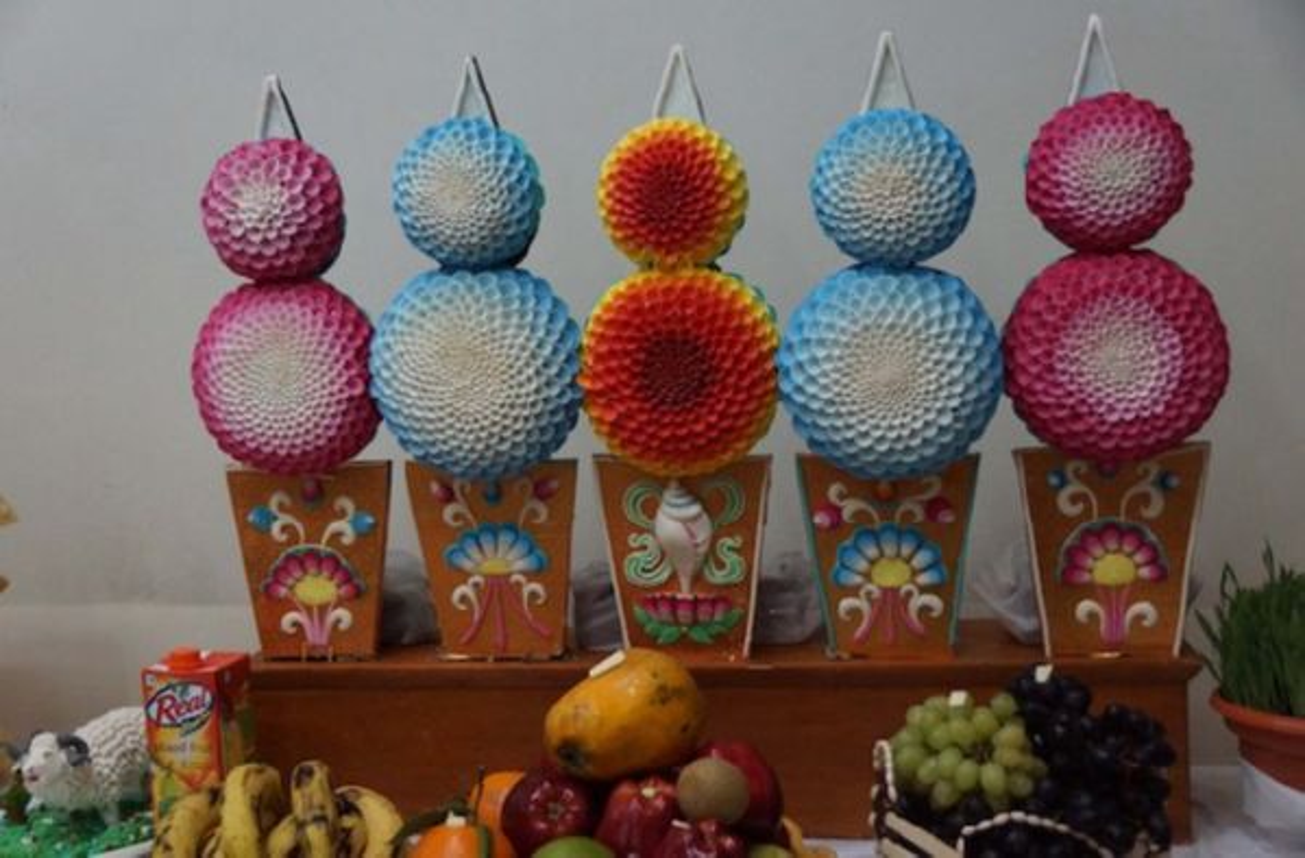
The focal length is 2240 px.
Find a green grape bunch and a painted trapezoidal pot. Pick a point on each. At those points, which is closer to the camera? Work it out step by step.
Green grape bunch: at (966, 752), depth ≈ 245.6 cm
Painted trapezoidal pot: at (1112, 547), depth ≈ 274.0 cm
Depths: 245.6 < 274.0
Closer: green grape bunch
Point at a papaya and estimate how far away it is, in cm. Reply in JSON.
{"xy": [626, 717], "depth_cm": 246.3}
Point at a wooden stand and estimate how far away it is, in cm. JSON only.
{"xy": [750, 700], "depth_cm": 277.8}
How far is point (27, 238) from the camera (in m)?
3.422
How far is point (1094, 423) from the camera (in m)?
2.653
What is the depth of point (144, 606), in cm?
342.2
